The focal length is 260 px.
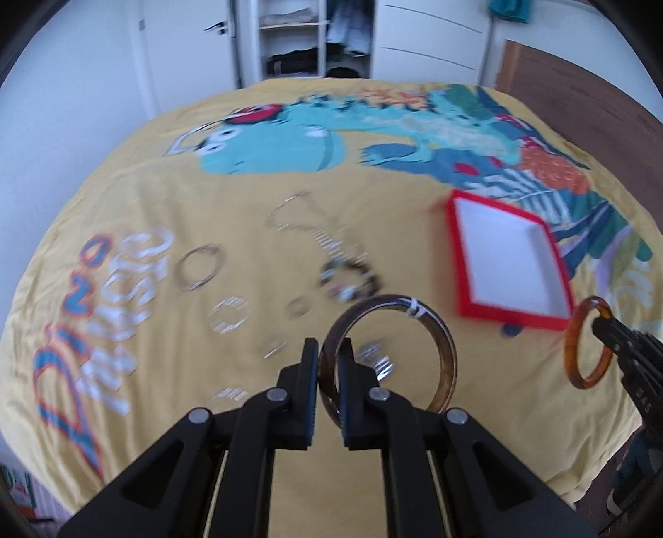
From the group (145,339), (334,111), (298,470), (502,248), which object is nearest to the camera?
(298,470)

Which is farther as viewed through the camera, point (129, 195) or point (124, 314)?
point (129, 195)

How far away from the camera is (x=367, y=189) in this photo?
0.395m

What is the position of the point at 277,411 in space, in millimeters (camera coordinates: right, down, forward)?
(-15, 40, 68)

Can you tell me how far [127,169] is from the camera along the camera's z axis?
489 mm

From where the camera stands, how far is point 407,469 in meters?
0.044

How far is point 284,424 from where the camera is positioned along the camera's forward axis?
0.218ft

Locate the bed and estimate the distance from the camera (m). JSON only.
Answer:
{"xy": [290, 486], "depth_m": 0.169}

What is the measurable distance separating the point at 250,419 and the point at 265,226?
1.035 feet

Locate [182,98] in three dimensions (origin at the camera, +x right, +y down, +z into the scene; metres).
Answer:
(-1.181, -1.473, 1.424)

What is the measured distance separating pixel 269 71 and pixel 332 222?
4.976 ft

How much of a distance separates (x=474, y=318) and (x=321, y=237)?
0.725 ft

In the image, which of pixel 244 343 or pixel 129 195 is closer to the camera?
pixel 244 343

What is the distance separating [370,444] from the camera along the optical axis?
6.3 cm

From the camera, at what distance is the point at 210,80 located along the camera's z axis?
132.5 cm

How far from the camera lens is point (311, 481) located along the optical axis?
17.4cm

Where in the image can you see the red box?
[560,273]

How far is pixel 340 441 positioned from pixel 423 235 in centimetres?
28.3

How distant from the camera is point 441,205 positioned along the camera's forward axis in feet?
1.230

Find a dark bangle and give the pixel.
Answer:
[439,331]
